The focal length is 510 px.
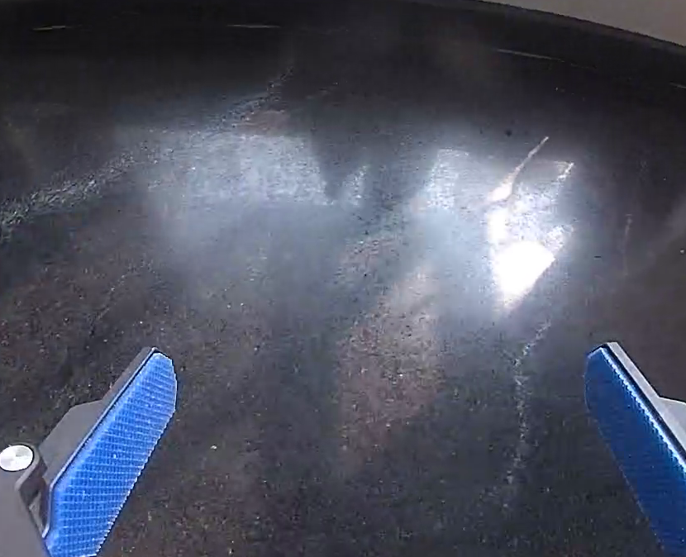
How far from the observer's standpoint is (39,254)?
30.1cm

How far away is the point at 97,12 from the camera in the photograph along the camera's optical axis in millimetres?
397

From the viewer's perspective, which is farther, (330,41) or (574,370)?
(330,41)

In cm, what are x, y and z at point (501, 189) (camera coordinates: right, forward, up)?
(11.3, 34.8, 6.2)

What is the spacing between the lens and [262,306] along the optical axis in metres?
0.299

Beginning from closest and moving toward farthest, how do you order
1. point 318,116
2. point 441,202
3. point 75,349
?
point 75,349 → point 441,202 → point 318,116

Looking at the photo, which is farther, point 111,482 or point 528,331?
point 528,331

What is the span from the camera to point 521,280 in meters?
0.316

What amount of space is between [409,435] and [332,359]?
0.061 metres

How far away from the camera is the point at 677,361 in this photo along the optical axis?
0.959 ft

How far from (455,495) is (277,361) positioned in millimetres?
124

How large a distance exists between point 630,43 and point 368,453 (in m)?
0.429

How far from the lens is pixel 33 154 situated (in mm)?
337

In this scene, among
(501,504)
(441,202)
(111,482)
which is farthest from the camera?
(441,202)

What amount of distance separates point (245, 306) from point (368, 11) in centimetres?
27.7

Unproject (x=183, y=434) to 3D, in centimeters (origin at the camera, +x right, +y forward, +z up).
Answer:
(-8.8, 26.2, -8.8)

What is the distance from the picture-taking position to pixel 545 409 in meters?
0.278

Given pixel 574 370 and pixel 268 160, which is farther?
pixel 268 160

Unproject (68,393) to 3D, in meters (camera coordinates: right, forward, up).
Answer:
(-0.162, 0.264, -0.073)

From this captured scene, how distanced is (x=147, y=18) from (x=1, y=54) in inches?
6.54

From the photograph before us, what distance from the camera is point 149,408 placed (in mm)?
104

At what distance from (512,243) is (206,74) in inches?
10.80

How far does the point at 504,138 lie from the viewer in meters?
0.370
